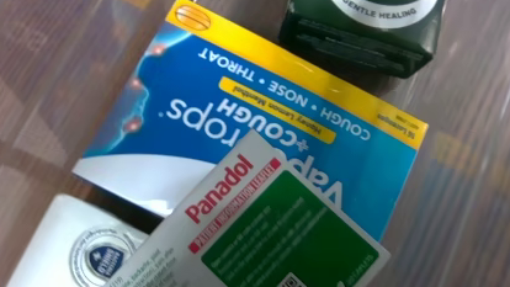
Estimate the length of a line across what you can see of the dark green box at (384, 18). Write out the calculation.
True span: about 6.4 cm
Edge pixels: (288, 3), (439, 27)
Apparent span = sqrt((439 - 288)^2 + (27 - 3)^2) = 153 px
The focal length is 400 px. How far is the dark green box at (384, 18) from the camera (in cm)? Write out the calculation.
Depth = focal length * true span / apparent span = 400 * 6.4 / 153 = 16.7 cm
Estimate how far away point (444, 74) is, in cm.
19.4
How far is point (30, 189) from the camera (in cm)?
16.9
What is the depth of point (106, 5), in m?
0.183
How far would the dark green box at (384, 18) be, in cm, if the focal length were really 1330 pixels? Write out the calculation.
Depth = focal length * true span / apparent span = 1330 * 6.4 / 153 = 55.6 cm
